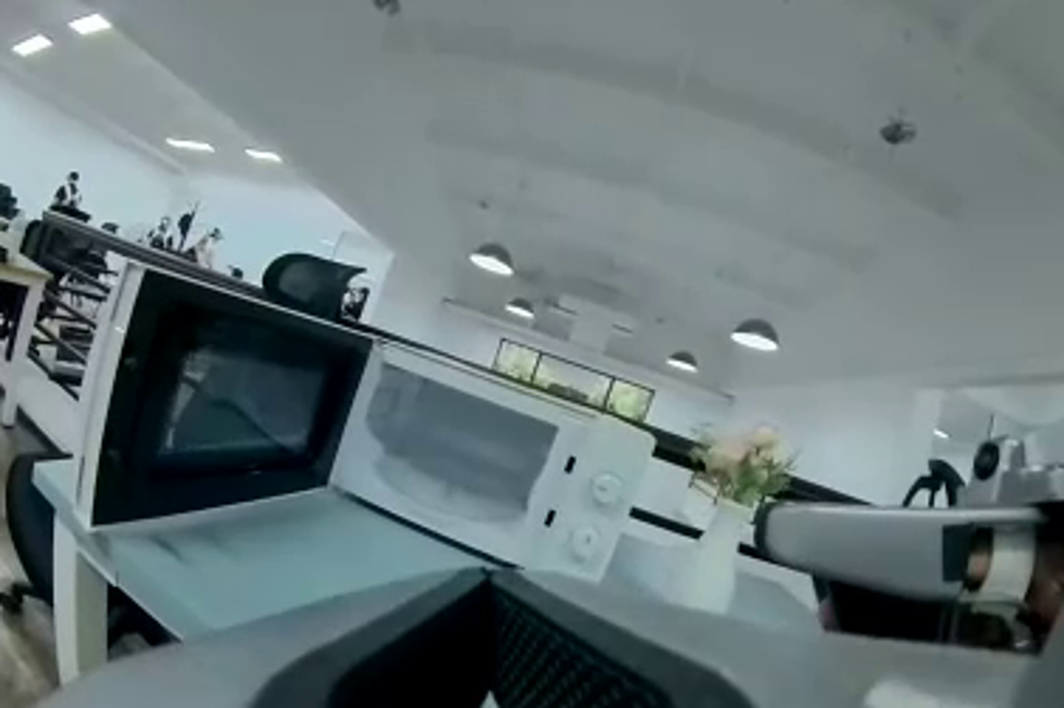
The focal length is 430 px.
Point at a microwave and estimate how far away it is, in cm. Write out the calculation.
Location: (526, 478)
Endpoints: (463, 543), (517, 385)
Span in pixels = √((517 − 463)² + (543 − 385)²) = 167 px
True span ≈ 23.3 cm
Depth = focal length × true span ÷ span in pixels = 430 × 23.3 ÷ 167 = 60.0 cm
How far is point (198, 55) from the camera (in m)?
2.049
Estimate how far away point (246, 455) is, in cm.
44.7
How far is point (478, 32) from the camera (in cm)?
261.9
